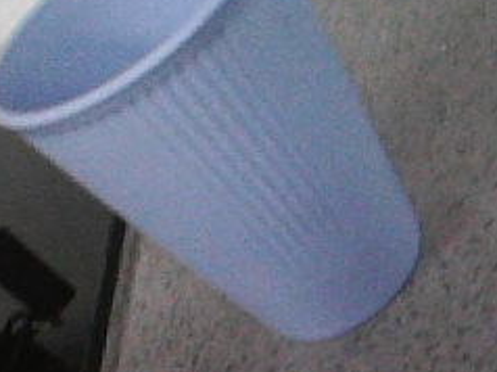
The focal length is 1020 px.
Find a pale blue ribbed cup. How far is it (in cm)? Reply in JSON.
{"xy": [178, 76], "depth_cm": 21.9}
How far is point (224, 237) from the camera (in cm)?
25.5
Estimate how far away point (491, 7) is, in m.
0.362
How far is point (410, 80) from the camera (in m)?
0.357
